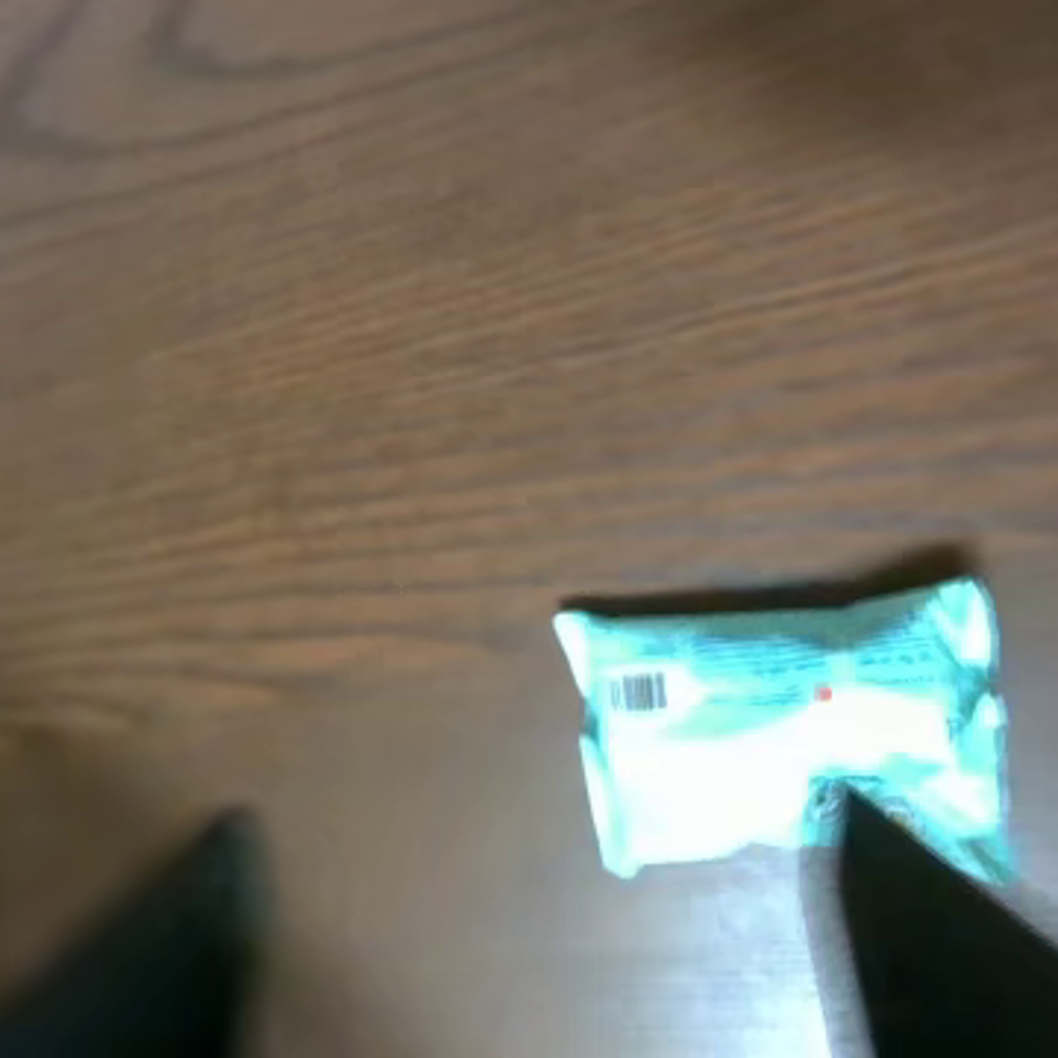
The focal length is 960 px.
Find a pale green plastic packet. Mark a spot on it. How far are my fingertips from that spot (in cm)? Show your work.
Where the fingertips would meet: at (515, 875), depth: about 9.5 cm
Pale green plastic packet: at (756, 709), depth: about 29.6 cm
Ahead = object depth - fingertip depth = 29.6 - 9.5 = 20.1 cm
Right of the fingertips: about 7.4 cm
Down from the fingertips: about 2.2 cm
Total distance = sqrt(ahead^2 + right^2 + down^2) = sqrt(20.1^2 + 7.4^2 + 2.2^2) = 21.5 cm
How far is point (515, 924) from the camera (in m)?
0.340
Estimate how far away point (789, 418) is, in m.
0.297
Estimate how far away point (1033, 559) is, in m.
0.277
